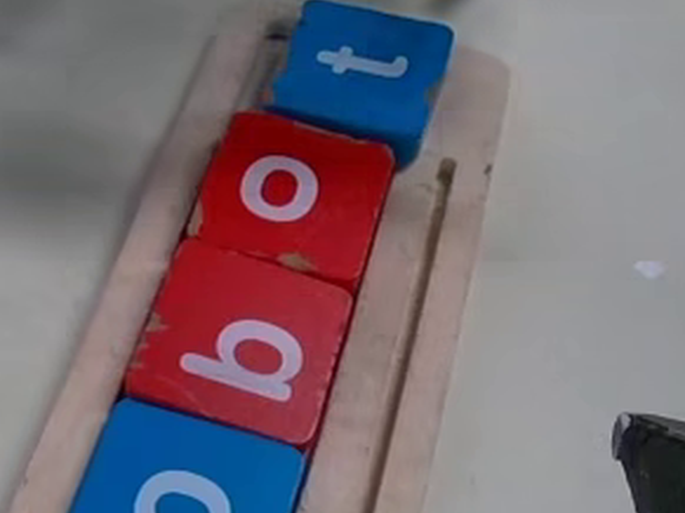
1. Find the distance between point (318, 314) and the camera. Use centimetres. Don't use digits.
sixteen centimetres
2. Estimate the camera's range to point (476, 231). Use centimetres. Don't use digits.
eighteen centimetres
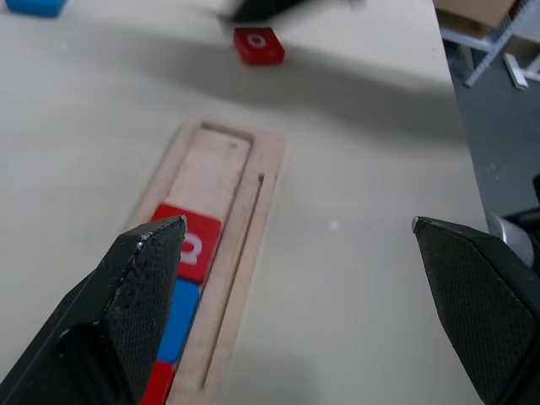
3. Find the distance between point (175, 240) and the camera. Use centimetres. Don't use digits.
ten centimetres
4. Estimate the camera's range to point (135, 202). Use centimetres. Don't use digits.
sixteen centimetres
